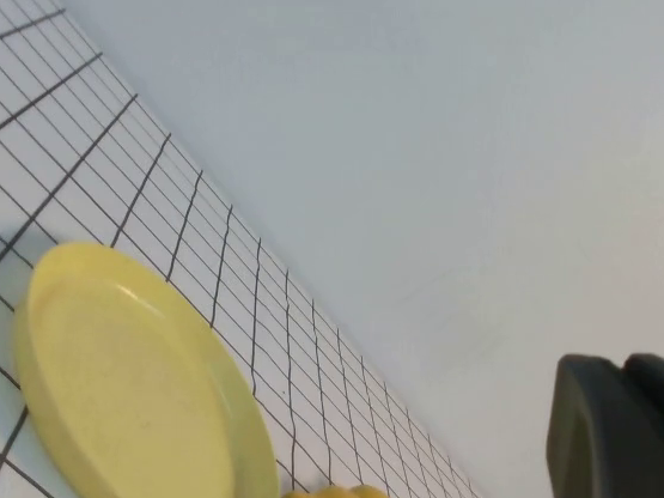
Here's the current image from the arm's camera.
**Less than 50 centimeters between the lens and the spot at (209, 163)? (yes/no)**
no

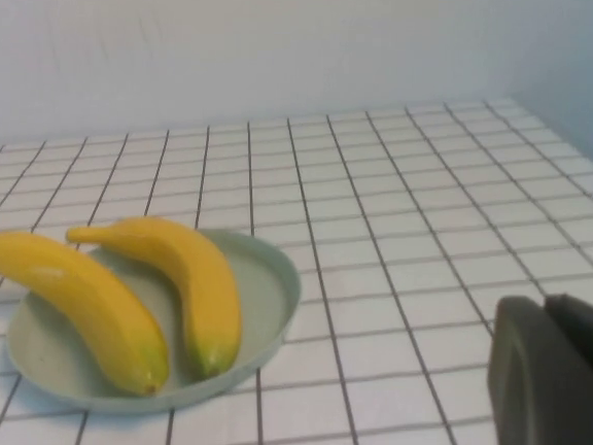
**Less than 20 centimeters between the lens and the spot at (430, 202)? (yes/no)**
no

